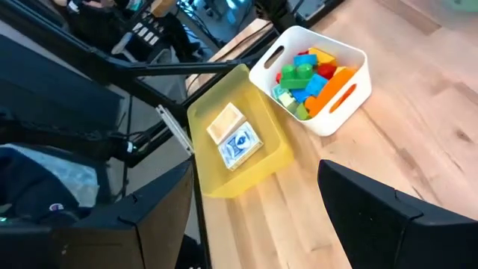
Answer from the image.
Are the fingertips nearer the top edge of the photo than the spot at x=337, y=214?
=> Yes.
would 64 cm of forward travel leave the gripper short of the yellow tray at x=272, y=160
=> no
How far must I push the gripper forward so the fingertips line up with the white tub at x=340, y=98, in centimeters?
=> Approximately 26.4 cm.
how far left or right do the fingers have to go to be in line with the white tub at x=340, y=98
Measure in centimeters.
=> Probably 14.2 cm to the right.
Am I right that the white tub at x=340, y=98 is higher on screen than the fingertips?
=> Yes.
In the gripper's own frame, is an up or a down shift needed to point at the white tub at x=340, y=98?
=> To aim directly at the white tub at x=340, y=98, the end effector must shift, in its own frame, down.
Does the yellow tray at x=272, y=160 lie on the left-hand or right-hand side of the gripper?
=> The answer is right.
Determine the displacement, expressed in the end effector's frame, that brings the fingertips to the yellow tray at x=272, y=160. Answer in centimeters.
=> It's 4.9 cm to the right, 13.4 cm down and 27.7 cm forward.
